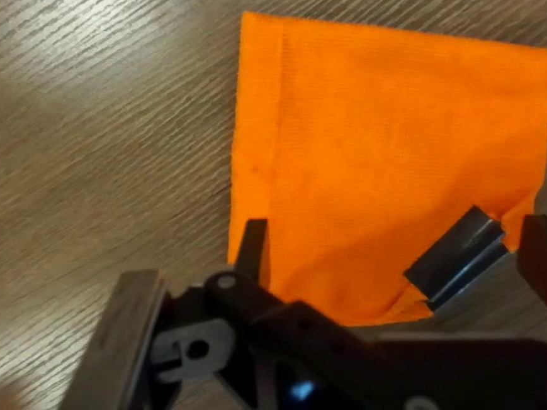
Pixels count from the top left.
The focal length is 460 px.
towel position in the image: (x=389, y=139)
